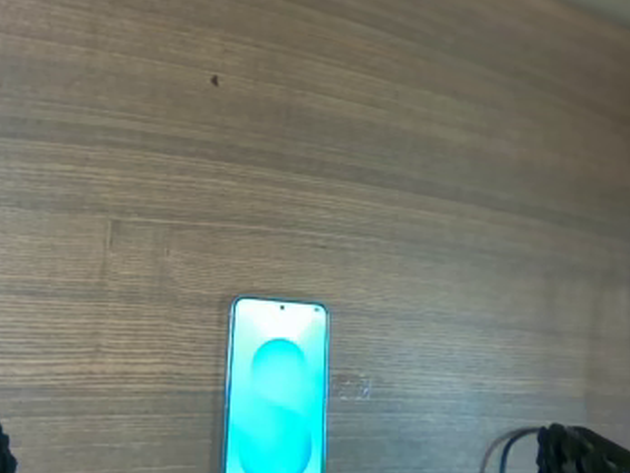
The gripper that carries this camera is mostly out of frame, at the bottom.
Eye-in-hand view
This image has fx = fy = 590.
Figure out the distance from the fingertips to the phone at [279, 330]. Use centimetres.
=> 29.5
